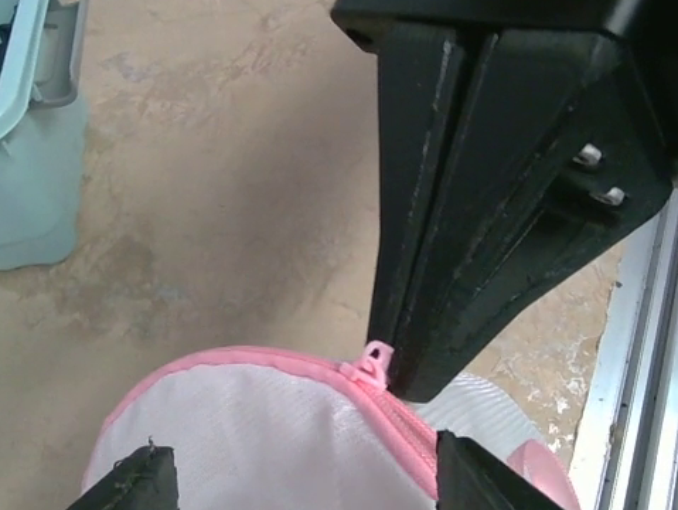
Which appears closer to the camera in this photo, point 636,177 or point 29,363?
point 636,177

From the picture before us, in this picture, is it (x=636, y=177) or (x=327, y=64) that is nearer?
(x=636, y=177)

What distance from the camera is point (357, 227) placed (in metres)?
0.412

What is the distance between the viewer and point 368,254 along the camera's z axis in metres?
0.398

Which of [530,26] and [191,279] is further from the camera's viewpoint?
[191,279]

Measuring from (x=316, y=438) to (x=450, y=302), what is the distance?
1.74 inches

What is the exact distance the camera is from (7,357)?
34.7cm

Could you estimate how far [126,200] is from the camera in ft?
1.396

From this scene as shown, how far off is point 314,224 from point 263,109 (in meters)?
0.136

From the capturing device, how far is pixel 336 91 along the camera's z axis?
501mm

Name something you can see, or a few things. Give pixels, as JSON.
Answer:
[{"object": "bag", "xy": [266, 500]}]

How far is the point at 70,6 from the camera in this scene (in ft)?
1.190

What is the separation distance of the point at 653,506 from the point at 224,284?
0.287 meters

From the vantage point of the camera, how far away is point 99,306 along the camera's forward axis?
1.214ft

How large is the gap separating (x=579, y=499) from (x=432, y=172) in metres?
0.271

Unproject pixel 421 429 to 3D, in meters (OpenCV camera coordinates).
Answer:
(0.018, 0.038, 0.119)

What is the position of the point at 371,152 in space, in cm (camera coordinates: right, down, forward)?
(2.6, -8.3, 45.6)

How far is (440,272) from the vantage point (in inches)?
4.52
